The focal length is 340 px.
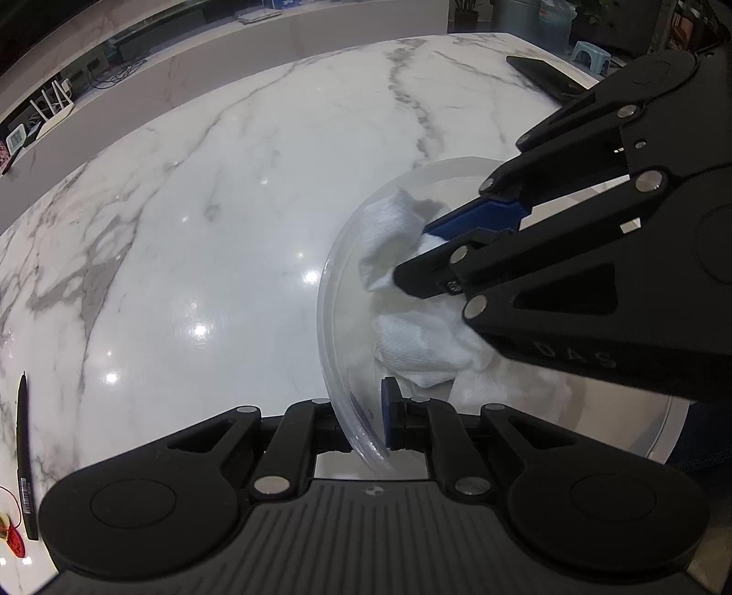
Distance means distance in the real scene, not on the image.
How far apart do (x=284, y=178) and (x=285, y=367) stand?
0.519 ft

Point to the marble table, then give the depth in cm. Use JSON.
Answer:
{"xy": [192, 192], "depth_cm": 25.6}

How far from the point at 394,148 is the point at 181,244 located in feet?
0.624

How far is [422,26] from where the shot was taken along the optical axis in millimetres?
1164

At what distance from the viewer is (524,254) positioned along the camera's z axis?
0.078m

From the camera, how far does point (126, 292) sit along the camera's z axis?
0.683ft

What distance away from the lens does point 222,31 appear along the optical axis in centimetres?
89.3

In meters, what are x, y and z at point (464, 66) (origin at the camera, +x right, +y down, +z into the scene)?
(0.125, -0.326, 0.371)

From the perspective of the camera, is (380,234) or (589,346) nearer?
(589,346)

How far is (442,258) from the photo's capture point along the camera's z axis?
11.7 cm

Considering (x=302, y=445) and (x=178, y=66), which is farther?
(x=178, y=66)

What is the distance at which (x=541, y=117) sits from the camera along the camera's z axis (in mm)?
305

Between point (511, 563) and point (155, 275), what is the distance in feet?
0.852

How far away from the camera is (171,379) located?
0.176 metres

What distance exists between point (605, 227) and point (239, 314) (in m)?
0.190

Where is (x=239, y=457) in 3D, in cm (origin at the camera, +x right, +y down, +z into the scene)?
(-3.2, 3.7, 7.2)

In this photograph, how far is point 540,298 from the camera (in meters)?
0.068

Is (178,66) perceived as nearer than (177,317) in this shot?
No

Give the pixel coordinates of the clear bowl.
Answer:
(348, 293)
